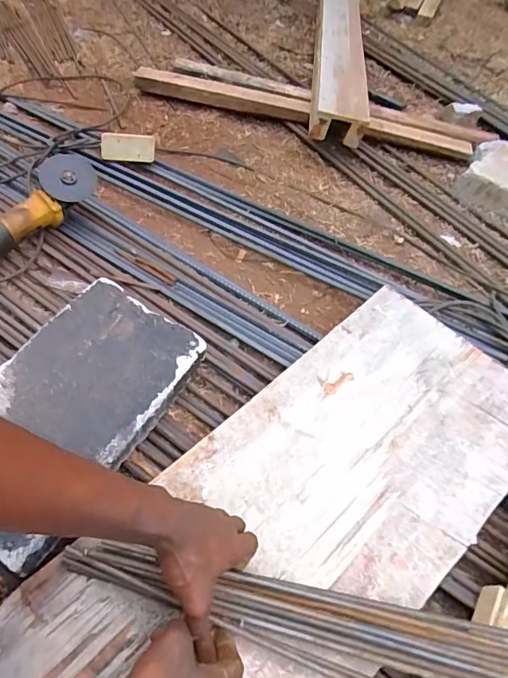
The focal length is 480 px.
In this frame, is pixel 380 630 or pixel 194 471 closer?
pixel 380 630

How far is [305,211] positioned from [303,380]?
1.516ft

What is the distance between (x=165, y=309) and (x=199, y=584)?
44.5cm

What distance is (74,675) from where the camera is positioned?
490mm

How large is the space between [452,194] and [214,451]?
2.805 ft

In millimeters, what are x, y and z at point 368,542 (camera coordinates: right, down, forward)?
(132, 239, 620)

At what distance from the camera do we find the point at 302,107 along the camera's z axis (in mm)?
1202

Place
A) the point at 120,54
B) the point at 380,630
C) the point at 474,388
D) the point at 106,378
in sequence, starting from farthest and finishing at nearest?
the point at 120,54, the point at 474,388, the point at 106,378, the point at 380,630

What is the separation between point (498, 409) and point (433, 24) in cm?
162.9

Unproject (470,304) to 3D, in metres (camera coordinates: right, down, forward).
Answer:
(0.360, -0.063, 0.862)

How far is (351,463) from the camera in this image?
26.30 inches

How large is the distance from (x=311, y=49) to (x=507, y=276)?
101.8cm

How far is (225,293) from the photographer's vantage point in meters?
0.838

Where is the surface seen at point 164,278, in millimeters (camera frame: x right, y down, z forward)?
(-158, -107, 814)

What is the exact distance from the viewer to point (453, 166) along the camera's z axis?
47.01 inches

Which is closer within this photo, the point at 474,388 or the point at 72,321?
the point at 72,321

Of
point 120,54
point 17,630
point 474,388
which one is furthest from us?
point 120,54

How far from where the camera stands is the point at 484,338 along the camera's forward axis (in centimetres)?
86.4

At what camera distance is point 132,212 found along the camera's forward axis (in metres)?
0.937

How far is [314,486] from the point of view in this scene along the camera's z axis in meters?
0.644

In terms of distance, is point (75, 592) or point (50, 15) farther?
point (50, 15)

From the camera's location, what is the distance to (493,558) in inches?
26.59

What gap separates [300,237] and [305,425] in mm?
435
